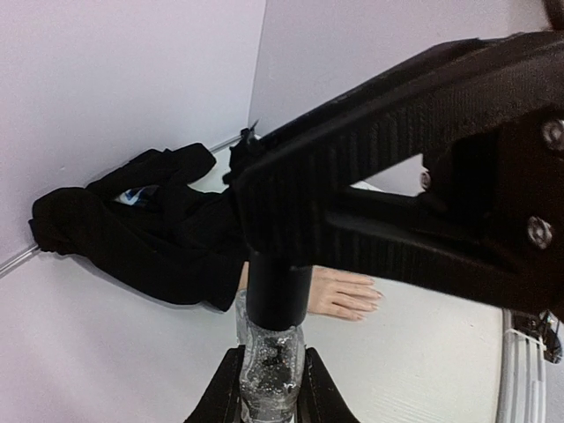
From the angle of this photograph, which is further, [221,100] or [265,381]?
[221,100]

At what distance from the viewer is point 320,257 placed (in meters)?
0.06

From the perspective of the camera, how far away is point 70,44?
0.33 m

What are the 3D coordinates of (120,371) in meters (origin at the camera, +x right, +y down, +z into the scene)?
(-0.176, 0.189, 0.276)

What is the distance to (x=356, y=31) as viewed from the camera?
58.2 cm

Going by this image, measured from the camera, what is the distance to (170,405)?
260 millimetres

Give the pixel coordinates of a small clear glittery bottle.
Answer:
(268,362)

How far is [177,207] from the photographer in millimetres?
439

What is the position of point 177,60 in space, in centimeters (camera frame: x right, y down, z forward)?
(-19.1, -28.6, 52.4)

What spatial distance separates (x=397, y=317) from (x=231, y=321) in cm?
24.1

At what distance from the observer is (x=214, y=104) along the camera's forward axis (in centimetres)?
68.3

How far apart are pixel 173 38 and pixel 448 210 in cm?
57.3

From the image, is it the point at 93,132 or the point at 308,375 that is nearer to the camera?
the point at 308,375

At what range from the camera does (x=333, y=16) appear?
0.59m

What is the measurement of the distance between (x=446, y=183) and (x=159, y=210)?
44.3 cm

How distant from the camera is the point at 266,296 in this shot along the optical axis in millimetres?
69

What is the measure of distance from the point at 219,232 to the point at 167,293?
0.13m

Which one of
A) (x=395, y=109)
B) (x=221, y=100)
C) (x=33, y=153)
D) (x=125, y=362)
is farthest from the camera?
(x=221, y=100)
